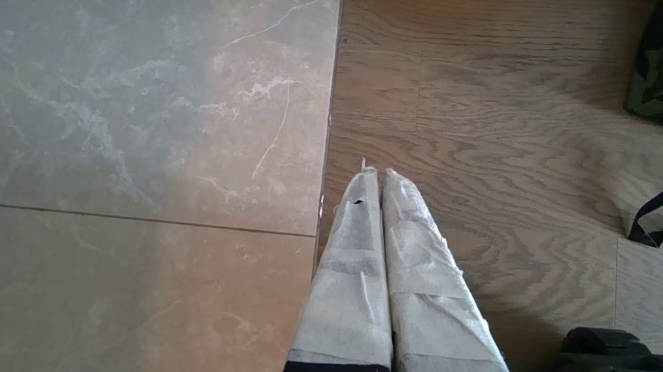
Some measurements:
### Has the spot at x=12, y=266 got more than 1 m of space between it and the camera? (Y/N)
N

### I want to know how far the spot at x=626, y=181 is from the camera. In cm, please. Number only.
61.7

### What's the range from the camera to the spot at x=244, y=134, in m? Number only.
0.627

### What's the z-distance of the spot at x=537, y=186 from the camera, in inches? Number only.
24.3

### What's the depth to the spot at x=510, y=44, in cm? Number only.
65.0

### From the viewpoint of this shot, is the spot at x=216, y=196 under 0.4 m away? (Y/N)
N

